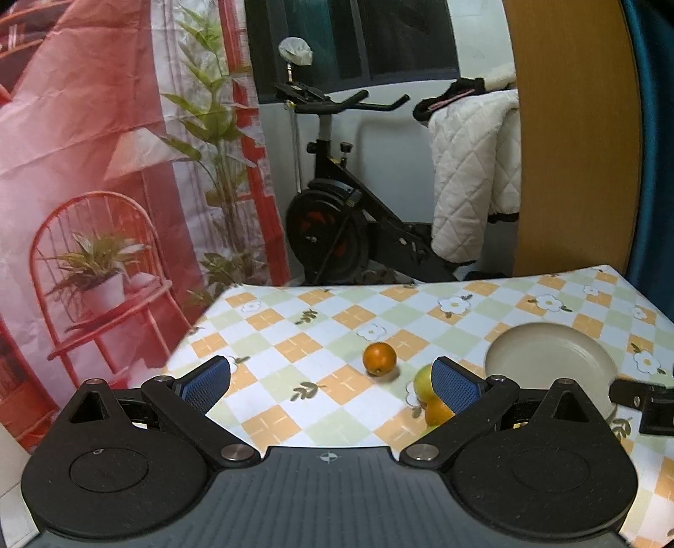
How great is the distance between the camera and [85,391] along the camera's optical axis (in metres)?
0.073

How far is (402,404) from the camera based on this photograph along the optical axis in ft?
1.145

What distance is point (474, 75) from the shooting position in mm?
946

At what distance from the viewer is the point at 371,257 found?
4.595 ft

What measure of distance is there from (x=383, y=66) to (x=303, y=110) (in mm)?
645

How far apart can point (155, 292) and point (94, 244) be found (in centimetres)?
24.8

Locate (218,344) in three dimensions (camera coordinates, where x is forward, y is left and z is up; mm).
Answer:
(500, 186, -98)

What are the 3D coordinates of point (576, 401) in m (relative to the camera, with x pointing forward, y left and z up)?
(0.065, -0.070, -0.033)

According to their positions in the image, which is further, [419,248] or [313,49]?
[313,49]

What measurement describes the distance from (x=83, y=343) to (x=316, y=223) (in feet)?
3.494

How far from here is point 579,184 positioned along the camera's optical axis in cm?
50.8

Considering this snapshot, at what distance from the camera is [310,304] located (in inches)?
22.75

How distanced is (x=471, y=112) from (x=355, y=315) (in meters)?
0.670

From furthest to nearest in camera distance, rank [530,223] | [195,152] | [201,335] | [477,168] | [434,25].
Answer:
[434,25]
[195,152]
[477,168]
[530,223]
[201,335]

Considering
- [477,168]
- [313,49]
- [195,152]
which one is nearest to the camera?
[477,168]

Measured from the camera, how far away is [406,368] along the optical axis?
1.313 ft

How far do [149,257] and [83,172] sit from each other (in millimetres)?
326

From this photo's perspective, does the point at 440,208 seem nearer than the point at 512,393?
No

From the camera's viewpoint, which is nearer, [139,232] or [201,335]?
[201,335]

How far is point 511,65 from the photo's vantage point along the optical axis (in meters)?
0.673

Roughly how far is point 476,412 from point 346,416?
0.295 metres

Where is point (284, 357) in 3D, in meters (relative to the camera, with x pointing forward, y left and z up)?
(0.453, 0.066, -0.106)

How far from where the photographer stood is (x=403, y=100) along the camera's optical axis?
1.121m
